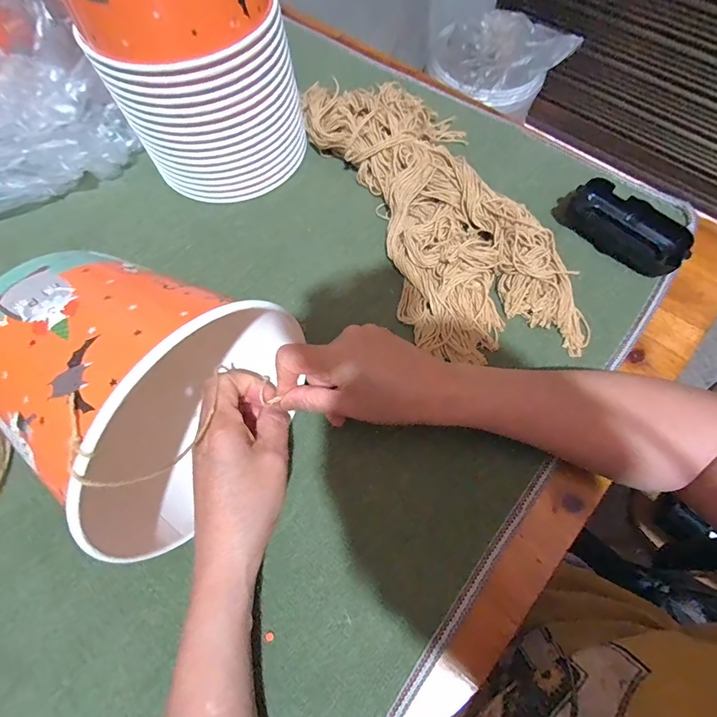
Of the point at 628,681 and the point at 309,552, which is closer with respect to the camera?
the point at 628,681

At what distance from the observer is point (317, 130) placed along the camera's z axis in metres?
0.413

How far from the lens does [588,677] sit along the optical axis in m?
0.221

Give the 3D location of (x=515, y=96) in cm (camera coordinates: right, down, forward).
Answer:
(41.3, -68.3, 102.3)

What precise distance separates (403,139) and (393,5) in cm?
84.7

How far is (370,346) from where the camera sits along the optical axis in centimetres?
27.7

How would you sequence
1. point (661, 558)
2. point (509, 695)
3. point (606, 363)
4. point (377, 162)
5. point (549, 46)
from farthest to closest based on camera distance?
point (549, 46)
point (661, 558)
point (377, 162)
point (606, 363)
point (509, 695)

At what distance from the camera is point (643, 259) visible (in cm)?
35.9

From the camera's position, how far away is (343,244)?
1.316 feet

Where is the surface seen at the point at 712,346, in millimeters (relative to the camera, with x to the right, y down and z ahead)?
(1022, -35, 1088)

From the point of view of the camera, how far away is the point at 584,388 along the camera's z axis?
0.878ft

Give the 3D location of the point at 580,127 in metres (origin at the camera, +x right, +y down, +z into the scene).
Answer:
(0.773, -0.800, 1.343)

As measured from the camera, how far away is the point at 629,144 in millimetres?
1281

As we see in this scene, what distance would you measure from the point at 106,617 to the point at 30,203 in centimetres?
40.6

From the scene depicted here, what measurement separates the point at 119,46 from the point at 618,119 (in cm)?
149.4

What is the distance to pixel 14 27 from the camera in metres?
0.370

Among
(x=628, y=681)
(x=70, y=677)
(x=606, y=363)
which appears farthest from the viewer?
(x=606, y=363)

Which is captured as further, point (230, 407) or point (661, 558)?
point (661, 558)

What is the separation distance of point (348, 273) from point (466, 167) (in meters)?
0.153

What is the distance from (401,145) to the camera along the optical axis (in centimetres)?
39.4

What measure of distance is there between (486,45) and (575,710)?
1.238 m

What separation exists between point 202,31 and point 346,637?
44.2cm

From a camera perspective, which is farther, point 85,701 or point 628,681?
point 85,701
